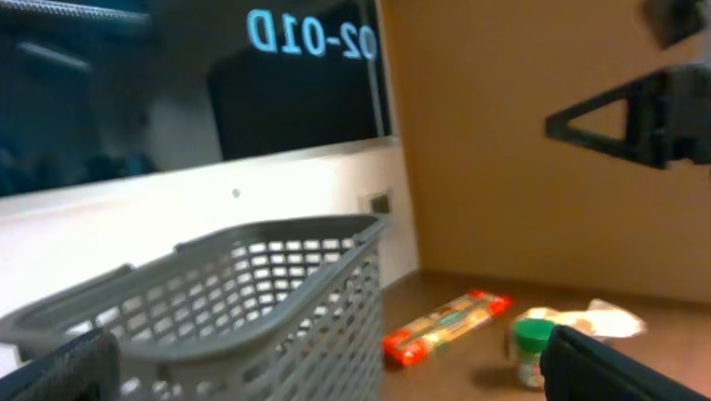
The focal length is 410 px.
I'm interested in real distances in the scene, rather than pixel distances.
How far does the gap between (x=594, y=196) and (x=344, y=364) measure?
0.71 m

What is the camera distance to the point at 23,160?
542 mm

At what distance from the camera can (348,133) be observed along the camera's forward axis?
104.4cm

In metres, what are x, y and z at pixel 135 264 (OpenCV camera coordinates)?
(-0.347, 0.100, 0.624)

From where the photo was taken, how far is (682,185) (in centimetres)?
78.0

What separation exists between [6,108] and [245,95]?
1.276ft

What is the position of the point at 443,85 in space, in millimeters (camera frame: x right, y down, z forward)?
(231, -303, 1079)

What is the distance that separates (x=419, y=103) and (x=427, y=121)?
0.06 metres

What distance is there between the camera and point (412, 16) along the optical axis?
1104 millimetres

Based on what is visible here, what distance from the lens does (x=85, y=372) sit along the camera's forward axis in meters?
0.07

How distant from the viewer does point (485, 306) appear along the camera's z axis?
0.83 metres

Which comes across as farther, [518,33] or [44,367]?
[518,33]

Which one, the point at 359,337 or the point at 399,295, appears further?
the point at 399,295

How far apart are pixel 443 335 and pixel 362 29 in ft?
2.63

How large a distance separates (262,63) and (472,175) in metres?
0.59

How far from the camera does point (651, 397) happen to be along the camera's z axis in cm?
6.4

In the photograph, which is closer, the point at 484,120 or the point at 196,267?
the point at 196,267

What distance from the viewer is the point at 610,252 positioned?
881 millimetres

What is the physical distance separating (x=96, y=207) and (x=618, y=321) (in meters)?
0.83

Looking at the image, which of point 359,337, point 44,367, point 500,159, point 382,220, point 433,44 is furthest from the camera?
point 433,44

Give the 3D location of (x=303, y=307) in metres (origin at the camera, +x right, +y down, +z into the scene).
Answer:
(-0.043, 0.090, 0.336)

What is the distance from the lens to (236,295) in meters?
0.68

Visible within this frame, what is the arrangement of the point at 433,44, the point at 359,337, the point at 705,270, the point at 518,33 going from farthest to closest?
the point at 433,44 > the point at 518,33 > the point at 705,270 > the point at 359,337
